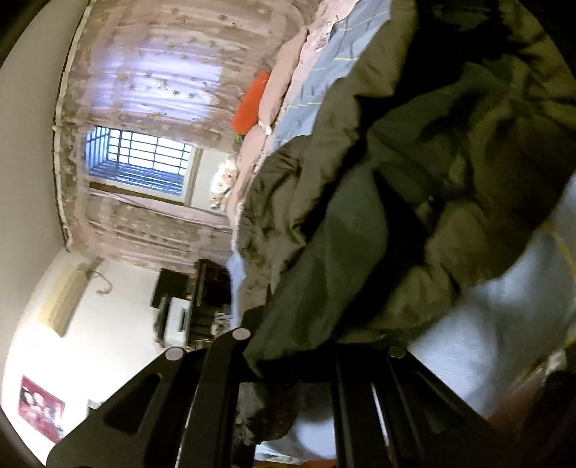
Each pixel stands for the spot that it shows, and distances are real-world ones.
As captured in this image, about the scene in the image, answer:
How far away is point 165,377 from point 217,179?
4.912ft

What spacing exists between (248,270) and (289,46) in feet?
4.605

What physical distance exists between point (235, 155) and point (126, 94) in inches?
42.67

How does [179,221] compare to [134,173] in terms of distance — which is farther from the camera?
[134,173]

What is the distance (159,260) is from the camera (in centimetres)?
212.5

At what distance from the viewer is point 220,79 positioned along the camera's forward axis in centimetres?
127.2

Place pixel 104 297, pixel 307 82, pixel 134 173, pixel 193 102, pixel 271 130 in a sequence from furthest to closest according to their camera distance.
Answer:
pixel 134 173
pixel 104 297
pixel 193 102
pixel 271 130
pixel 307 82

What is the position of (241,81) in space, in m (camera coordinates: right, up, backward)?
(-0.315, 1.117, -1.315)

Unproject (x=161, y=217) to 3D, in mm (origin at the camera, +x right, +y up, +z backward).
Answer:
(-1106, 150, -1766)

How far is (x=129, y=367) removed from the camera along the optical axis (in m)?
1.313

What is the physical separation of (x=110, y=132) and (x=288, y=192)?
2.883 metres

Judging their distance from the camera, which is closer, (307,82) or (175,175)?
(307,82)

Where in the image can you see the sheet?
[486, 342]

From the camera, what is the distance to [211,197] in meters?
1.507

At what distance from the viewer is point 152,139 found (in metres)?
2.093

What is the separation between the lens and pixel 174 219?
180.8 cm

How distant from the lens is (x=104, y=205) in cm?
155.2

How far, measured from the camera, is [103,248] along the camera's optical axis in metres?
1.856
